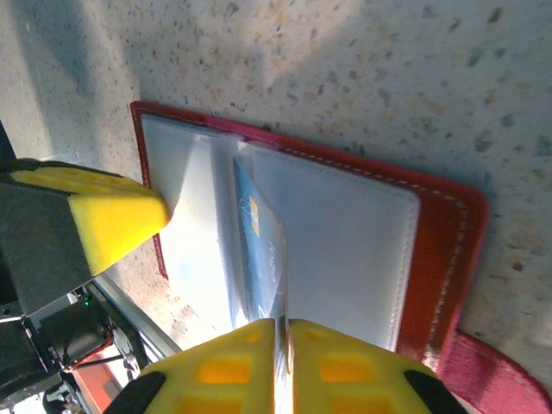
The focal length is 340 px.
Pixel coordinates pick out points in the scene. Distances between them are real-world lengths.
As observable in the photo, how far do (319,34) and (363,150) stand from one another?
0.102ft

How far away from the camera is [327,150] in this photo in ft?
0.308

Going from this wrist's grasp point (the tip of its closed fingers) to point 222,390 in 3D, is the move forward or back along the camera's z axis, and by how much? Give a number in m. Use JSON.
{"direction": "back", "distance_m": 0.035}

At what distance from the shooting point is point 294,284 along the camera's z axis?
0.385 ft

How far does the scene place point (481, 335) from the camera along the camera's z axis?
8.3 cm

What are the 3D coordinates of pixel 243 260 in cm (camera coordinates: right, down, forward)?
(-1.3, 2.0, 13.5)

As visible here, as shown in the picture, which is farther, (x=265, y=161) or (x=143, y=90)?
(x=143, y=90)

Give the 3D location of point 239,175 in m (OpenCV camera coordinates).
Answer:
(-0.013, -0.012, 0.118)

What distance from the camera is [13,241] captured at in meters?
0.131

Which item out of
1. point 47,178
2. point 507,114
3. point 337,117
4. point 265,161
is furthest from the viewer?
point 47,178

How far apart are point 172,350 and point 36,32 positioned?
10.44 inches

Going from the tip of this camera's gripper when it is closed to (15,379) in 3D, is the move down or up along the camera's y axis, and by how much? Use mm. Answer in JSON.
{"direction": "down", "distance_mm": 134}

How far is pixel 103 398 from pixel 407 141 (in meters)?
0.773

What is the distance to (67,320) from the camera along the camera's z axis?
0.388 m

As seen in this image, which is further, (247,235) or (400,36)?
(247,235)

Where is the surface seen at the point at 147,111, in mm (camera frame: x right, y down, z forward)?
(-60, -46, 156)

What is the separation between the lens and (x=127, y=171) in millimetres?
209

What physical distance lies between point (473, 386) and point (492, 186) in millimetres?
55

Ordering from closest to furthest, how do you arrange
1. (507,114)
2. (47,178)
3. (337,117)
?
(507,114) → (337,117) → (47,178)

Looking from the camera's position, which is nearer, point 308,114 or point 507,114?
point 507,114

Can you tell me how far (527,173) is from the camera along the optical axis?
6.4 centimetres

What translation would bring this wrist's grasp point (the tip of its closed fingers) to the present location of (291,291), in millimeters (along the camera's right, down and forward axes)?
(4, -6, 27)

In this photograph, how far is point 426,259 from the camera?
0.082 m

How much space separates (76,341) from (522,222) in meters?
0.449

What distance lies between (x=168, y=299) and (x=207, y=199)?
0.449 feet

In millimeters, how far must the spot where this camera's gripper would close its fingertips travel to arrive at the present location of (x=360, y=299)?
26

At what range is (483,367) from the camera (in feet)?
0.275
